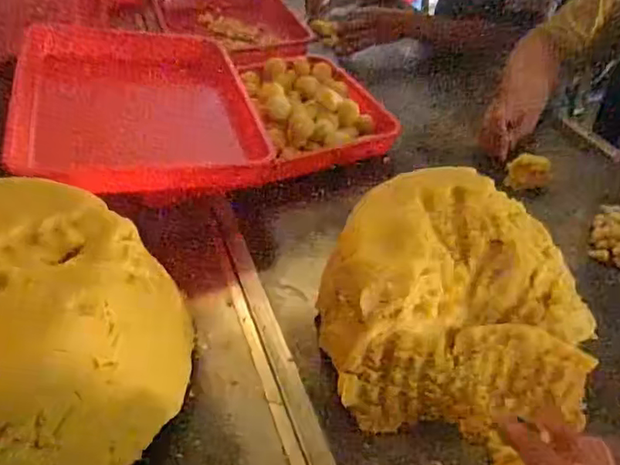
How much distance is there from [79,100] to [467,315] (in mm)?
678

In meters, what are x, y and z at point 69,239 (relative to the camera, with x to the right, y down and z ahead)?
(-0.216, 0.007, 0.516)

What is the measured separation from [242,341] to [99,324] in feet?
0.582

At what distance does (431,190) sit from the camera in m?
0.596

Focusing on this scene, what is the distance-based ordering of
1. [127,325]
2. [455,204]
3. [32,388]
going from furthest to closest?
[455,204], [127,325], [32,388]

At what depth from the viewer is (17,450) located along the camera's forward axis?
410mm

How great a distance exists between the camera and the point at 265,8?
1.214 meters

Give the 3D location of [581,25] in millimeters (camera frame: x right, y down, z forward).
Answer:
(458, -350, 964)

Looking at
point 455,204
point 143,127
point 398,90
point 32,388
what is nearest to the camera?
point 32,388

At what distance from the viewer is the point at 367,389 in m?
0.520

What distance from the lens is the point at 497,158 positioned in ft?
2.676

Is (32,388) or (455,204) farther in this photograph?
(455,204)

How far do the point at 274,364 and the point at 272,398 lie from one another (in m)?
0.038

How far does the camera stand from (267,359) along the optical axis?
57.8cm

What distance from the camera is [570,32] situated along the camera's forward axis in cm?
97.4

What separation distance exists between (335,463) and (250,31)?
0.934 metres

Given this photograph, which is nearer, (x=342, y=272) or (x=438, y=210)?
(x=342, y=272)

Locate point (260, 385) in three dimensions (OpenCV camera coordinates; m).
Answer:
(-0.048, 0.150, 0.559)

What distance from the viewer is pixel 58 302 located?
45.6 centimetres

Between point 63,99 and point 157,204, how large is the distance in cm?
28.3

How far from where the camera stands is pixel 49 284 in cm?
46.7

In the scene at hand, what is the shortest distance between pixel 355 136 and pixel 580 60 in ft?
1.416

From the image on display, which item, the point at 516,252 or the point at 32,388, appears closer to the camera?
the point at 32,388
